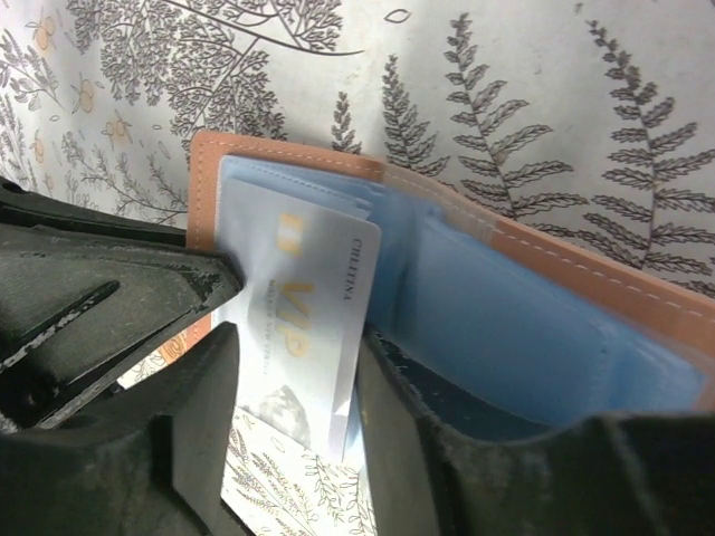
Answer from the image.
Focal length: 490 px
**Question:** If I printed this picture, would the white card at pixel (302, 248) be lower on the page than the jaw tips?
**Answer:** No.

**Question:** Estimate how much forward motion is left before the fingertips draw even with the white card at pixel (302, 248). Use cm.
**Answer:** Still 1.0 centimeters.

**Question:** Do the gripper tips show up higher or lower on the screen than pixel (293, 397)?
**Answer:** The gripper tips are higher in the picture.

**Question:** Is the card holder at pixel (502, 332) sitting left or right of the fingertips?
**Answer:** right

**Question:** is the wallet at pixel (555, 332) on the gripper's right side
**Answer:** Yes

